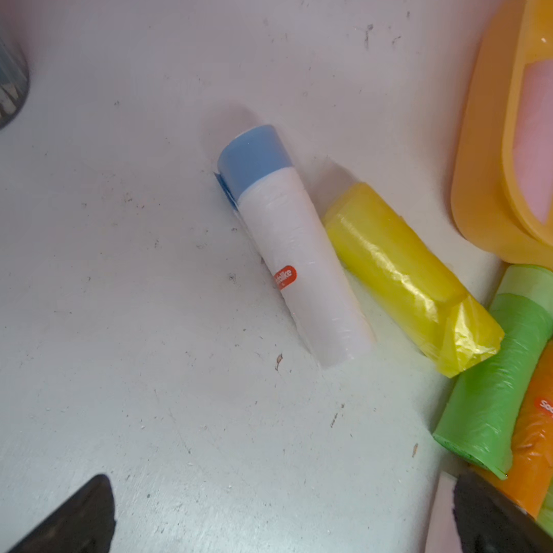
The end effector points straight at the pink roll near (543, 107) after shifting 209 mm right and 92 mm up.
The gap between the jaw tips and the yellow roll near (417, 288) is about 163 mm.
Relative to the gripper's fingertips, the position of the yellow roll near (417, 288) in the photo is higher.
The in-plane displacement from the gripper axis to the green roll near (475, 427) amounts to 131 mm right and 88 mm down.
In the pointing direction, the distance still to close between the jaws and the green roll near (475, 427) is 107 mm.
